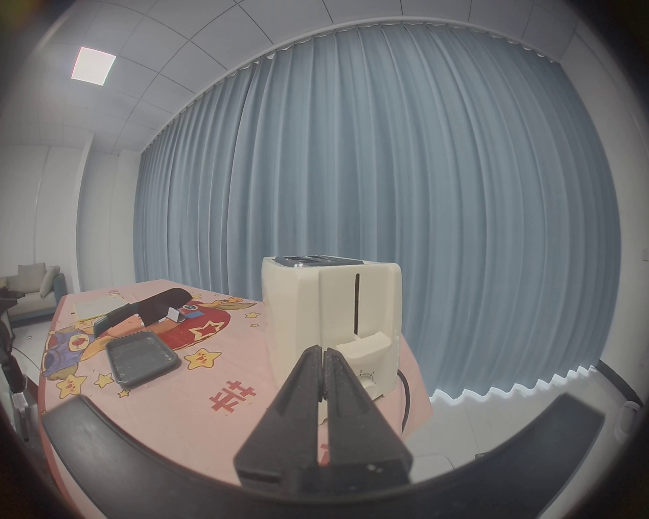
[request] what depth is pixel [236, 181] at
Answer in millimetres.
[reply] Around 1077mm.
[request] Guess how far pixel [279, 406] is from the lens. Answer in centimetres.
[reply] Somewhere near 4.9cm.
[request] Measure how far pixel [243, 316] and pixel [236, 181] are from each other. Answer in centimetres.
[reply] roughly 103.8cm
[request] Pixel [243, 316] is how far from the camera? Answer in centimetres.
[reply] The depth is 40.8cm.
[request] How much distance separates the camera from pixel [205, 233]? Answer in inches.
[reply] The depth is 50.1in.
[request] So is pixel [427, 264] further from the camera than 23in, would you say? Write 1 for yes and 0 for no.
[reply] 1
